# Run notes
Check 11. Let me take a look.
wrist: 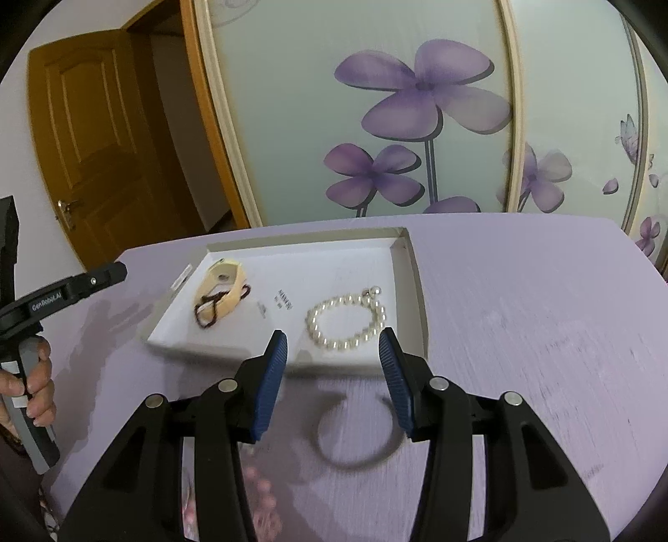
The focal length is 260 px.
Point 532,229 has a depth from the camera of 12.1 in.
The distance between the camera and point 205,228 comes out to 78.8 in.
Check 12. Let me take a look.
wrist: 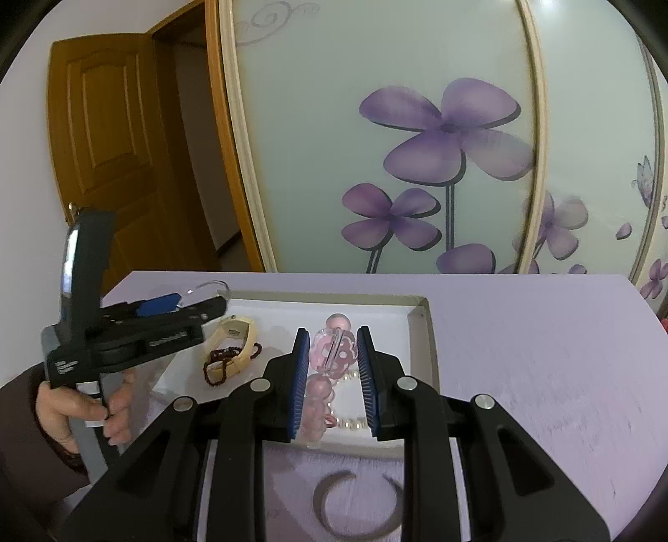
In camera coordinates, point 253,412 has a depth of 2.4 in.
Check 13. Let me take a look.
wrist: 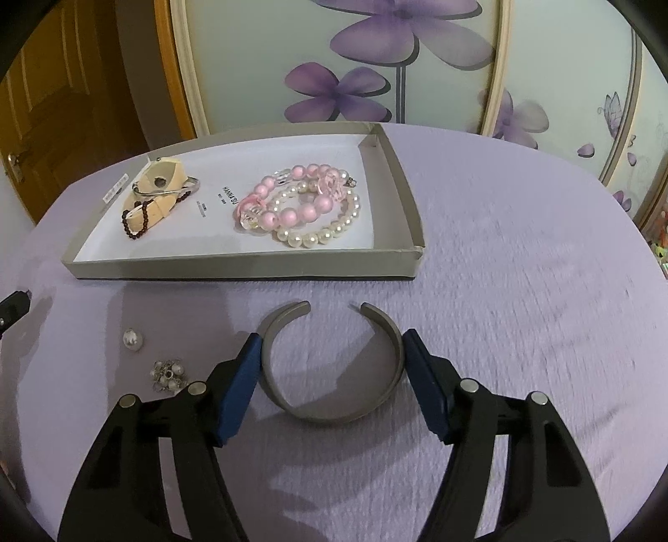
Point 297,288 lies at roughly 5.7 in from the camera.
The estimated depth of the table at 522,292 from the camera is 5.5 in.
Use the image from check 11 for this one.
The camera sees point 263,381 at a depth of 3.2 in.
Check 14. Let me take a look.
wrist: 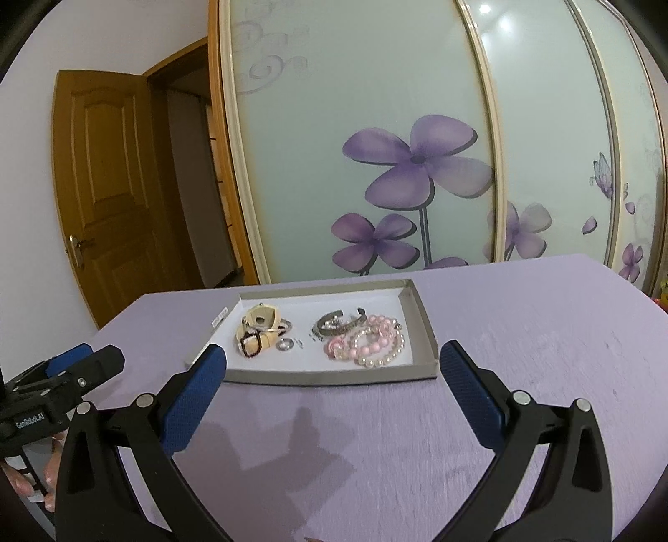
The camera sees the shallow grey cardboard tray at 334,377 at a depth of 9.4 in.
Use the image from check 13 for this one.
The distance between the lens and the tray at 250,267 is 5.3 in.
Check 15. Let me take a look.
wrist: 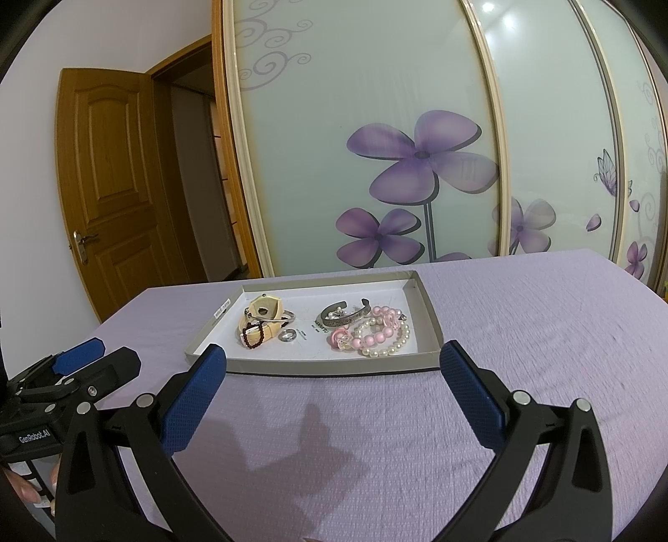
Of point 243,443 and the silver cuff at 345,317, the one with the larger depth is the silver cuff at 345,317.
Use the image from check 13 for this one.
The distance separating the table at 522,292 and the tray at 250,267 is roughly 6.8 in.
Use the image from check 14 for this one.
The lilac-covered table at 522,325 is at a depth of 10.6 in.
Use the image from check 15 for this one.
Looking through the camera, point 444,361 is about 3.8 in away.
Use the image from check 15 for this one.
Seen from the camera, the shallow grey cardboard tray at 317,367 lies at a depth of 9.4 in.
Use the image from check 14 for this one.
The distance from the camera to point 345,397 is 9.2 in.
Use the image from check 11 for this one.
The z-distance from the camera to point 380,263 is 11.8 in.
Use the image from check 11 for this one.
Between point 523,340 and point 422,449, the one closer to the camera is point 422,449.
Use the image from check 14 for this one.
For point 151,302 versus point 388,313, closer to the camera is point 388,313.
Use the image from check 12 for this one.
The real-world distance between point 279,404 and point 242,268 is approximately 83.5 in.
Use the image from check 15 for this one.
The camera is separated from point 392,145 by 26.7 in.
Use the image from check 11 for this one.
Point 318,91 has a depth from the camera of 21.3 in.
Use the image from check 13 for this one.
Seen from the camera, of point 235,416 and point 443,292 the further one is point 443,292.
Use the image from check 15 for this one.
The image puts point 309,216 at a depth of 31.3 in.
